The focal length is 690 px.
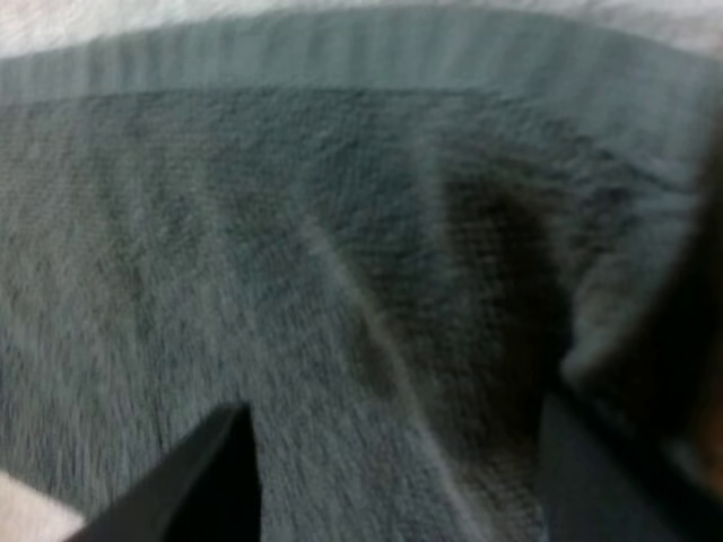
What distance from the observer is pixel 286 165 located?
13.5 cm

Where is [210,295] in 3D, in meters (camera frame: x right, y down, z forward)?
(-0.037, 0.003, 0.159)

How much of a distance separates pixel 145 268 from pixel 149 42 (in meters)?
0.053

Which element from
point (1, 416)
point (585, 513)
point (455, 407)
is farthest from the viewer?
point (1, 416)

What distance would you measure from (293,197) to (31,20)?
0.122m

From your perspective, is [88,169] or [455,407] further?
[88,169]

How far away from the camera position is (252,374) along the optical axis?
0.517ft

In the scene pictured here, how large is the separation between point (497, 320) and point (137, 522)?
6.6 cm

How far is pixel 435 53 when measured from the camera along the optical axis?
4.47 inches

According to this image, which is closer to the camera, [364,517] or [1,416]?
[364,517]

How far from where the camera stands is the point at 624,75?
0.096m

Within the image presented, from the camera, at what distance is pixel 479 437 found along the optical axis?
0.401ft

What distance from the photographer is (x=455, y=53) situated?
0.111 m

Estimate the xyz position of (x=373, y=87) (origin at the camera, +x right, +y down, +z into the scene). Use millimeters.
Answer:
(1, -34, 121)

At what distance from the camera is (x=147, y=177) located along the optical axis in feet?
0.533

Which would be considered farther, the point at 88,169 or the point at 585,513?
the point at 88,169

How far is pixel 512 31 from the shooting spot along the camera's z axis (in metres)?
0.105

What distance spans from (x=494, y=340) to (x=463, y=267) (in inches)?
0.53

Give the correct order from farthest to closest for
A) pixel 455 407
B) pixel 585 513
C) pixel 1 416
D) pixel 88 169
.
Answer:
1. pixel 1 416
2. pixel 88 169
3. pixel 455 407
4. pixel 585 513

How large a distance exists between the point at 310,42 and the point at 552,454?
0.084 m

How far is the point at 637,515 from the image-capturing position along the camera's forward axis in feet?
0.240

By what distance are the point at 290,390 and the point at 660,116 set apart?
0.306 ft

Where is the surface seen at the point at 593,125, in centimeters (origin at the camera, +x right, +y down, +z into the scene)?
(3.2, -2.2, 9.8)
